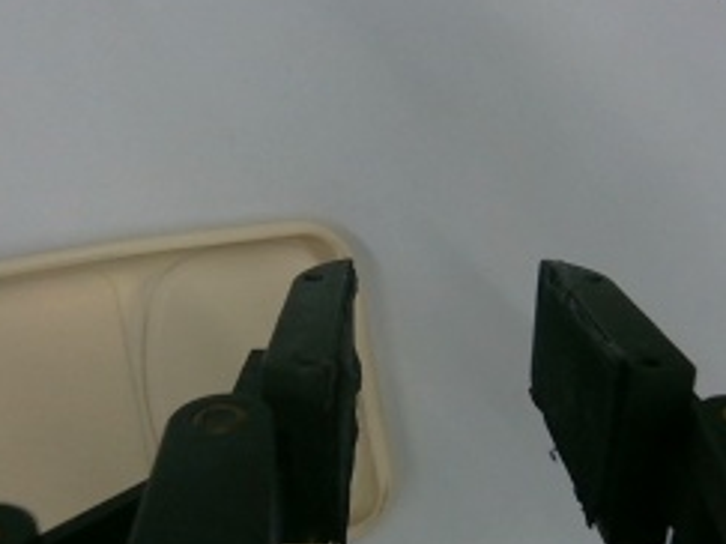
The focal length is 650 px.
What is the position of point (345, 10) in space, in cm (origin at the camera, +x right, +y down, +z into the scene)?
(-0.5, -6.9, 17.2)

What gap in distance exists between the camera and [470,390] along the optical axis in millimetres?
176

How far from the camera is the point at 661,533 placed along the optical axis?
7.6 centimetres

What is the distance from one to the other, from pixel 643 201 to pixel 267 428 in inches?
5.94

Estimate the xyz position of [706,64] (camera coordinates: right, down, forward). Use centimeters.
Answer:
(10.1, -6.1, 18.6)

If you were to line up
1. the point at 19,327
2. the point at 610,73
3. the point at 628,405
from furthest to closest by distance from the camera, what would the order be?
the point at 610,73 > the point at 19,327 > the point at 628,405

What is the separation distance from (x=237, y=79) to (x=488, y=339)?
0.095 m

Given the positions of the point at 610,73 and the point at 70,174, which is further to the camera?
the point at 610,73

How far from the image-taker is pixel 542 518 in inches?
7.04

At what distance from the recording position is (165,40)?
0.542ft

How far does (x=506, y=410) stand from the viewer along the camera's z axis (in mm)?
178

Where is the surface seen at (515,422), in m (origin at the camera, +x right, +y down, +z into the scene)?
(0.042, 0.042, 0.178)

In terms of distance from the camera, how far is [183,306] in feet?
0.543

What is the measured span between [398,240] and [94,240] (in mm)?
77

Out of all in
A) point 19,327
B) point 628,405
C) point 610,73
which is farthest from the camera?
point 610,73

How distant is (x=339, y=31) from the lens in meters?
0.171

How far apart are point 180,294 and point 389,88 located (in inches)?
3.01

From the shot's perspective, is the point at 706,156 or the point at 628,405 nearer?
the point at 628,405

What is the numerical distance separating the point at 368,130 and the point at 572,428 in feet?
0.353

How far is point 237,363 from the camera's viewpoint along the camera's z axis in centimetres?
16.7

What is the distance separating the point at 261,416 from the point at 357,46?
0.127m

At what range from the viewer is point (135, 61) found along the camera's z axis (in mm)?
164

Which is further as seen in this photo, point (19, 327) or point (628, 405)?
point (19, 327)
